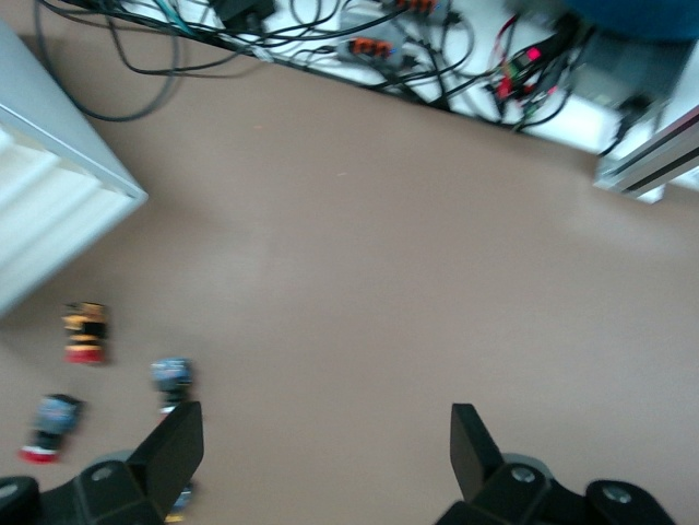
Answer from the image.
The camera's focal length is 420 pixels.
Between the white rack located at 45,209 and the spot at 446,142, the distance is 50 cm.
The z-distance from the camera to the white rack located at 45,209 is 49 cm.
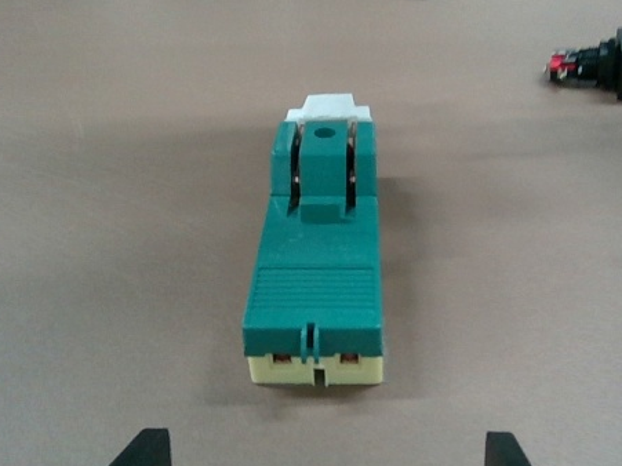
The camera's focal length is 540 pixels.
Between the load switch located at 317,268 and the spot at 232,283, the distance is 5 cm.
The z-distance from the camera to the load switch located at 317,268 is 18 cm.
